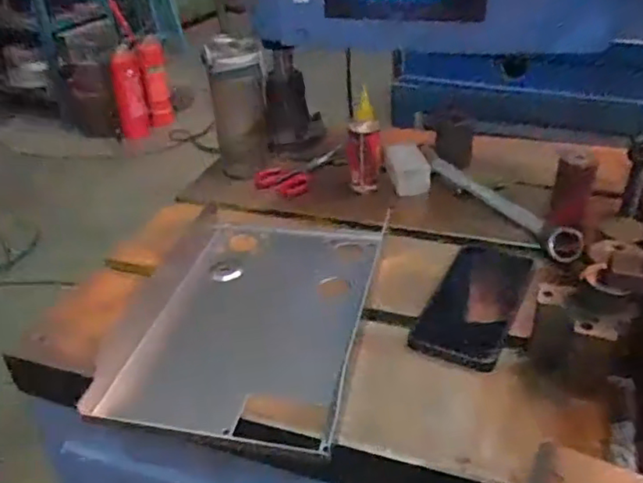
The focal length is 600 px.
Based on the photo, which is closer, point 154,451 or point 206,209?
point 154,451

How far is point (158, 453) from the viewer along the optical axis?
22.23 inches

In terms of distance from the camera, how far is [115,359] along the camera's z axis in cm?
53.8

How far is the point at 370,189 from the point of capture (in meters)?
0.78

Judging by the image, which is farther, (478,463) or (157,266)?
(157,266)

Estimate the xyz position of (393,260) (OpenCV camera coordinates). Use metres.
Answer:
(0.079, 0.021, 0.658)

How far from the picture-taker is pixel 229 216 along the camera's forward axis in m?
0.74

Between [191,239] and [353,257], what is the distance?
184 mm

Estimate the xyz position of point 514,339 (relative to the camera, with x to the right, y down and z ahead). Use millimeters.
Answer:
(175, 89, 547)

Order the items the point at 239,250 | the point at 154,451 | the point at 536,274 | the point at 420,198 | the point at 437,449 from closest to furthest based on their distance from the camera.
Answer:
the point at 437,449 < the point at 154,451 < the point at 536,274 < the point at 239,250 < the point at 420,198

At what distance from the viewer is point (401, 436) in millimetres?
454

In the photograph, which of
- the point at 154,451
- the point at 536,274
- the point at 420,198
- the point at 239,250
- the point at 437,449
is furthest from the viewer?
the point at 420,198

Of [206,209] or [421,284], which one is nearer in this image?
[421,284]

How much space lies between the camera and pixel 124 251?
712 mm

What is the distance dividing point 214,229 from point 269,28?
0.32m

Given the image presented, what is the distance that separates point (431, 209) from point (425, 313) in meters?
0.21

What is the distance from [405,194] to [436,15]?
22.7 cm

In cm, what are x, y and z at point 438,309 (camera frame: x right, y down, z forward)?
(11.1, 6.4, 57.5)

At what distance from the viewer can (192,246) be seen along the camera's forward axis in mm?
677

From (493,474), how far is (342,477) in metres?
0.12

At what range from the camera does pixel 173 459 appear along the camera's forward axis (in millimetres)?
561

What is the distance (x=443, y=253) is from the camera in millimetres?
653

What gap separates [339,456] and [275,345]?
19.8cm
